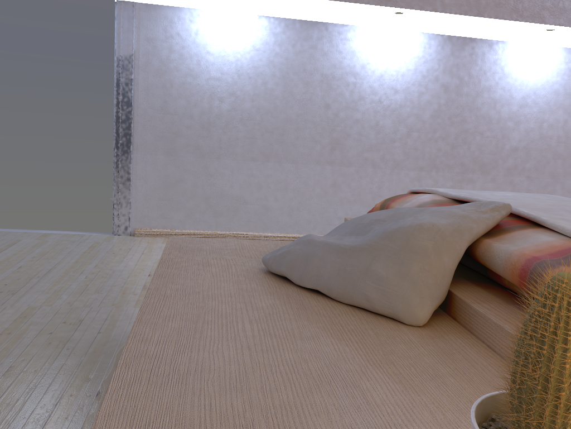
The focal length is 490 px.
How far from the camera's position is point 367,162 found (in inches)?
120

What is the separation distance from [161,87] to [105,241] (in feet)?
3.02

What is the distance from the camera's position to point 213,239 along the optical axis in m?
1.62

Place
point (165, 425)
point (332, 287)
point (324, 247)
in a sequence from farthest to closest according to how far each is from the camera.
point (324, 247) → point (332, 287) → point (165, 425)

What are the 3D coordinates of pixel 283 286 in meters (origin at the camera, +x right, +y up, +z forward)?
(0.00, -0.17, 1.18)

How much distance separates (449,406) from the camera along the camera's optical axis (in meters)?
0.69

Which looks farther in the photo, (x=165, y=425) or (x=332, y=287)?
(x=332, y=287)

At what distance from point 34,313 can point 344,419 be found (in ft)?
4.61

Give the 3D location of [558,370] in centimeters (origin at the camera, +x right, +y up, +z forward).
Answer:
(20, -11, 36)

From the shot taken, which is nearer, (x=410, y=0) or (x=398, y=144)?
(x=410, y=0)

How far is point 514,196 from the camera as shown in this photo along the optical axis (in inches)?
61.4

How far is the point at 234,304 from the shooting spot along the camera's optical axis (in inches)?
40.6

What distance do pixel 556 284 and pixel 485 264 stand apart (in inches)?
29.6

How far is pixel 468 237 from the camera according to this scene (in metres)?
1.06

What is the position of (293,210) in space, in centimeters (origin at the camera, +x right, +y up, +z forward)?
(5, 2, 304)

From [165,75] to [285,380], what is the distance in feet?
7.89

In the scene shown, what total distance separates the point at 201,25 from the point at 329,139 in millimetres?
984

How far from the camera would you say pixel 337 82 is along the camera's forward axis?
294 cm

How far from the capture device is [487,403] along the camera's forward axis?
0.46m

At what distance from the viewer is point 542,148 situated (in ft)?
10.5

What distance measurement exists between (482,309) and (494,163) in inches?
97.7

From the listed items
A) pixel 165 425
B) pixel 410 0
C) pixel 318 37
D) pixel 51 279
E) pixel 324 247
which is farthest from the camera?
pixel 318 37
